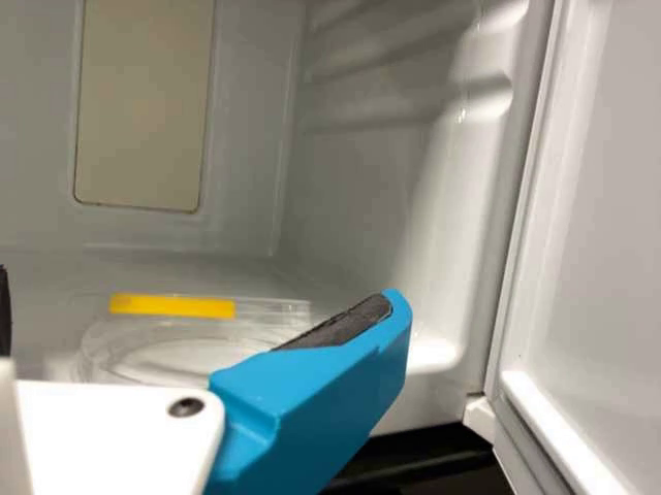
(1) farther from camera: the surface at <634, 107> than the surface at <85, 70>? Reply YES or NO.
Solution: NO.
(2) Given 0.2 metres, is the surface at <120, 219> nearer the camera than that? Reply YES or NO.
Solution: NO.
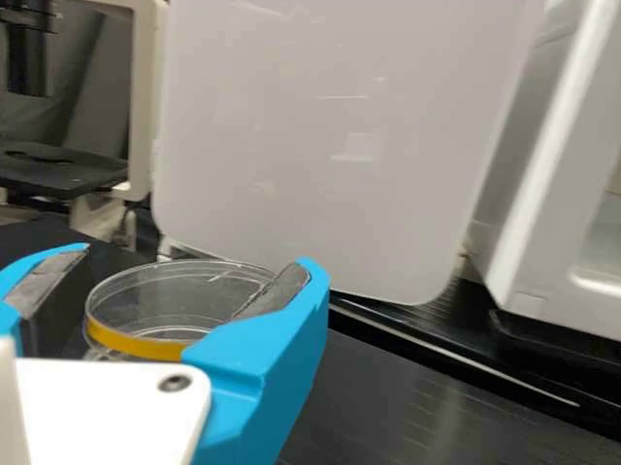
(3) farther from camera: the surface at <519, 445> than the surface at <565, 279>? Reply YES or NO.
Solution: NO.
(4) Given 0.7 metres, is the surface at <613, 409> nearer the camera than that? Reply YES or NO.
Solution: YES.
